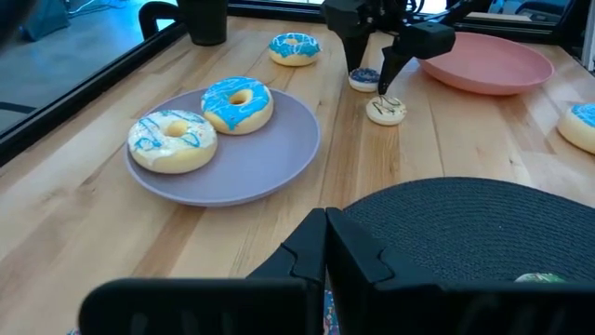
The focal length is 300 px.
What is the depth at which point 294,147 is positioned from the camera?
1.074ft

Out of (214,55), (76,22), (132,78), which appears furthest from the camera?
(76,22)

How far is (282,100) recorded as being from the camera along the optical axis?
14.72 inches

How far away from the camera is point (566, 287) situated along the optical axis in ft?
0.12

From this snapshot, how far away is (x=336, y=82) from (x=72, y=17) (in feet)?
12.98

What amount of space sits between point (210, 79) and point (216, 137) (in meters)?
0.18

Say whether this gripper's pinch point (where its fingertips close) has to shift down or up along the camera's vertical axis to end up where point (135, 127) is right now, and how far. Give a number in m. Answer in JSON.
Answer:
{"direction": "up", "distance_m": 0.062}

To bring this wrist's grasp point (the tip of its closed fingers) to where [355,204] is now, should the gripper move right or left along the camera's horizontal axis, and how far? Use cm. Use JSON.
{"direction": "right", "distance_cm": 4.1}

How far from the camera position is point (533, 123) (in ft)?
1.26

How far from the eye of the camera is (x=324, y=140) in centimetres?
34.8

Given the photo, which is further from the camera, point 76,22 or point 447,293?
point 76,22

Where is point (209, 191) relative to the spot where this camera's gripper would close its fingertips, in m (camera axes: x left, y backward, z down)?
(0.092, -0.166, -0.001)

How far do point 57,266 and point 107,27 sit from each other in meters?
3.59

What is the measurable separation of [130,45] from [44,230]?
2.98m

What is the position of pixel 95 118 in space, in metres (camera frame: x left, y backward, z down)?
(0.254, -0.370, -0.065)

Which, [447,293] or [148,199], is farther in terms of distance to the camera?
[148,199]

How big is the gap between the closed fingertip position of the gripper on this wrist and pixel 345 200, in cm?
17.6

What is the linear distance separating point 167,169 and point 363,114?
0.24 meters

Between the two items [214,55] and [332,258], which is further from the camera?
[214,55]

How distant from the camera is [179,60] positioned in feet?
1.64

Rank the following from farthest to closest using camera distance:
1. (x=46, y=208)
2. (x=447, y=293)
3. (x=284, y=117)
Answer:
(x=284, y=117) > (x=46, y=208) > (x=447, y=293)

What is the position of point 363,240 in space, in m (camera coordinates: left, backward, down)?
(-0.017, -0.078, 0.018)

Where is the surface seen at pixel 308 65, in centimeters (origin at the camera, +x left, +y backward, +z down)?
(-1.4, -49.4, -17.3)

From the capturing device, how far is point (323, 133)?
14.13 inches

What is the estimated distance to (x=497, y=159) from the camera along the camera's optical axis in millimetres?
331

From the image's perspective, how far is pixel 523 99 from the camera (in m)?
0.43

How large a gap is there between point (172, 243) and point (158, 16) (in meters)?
0.52
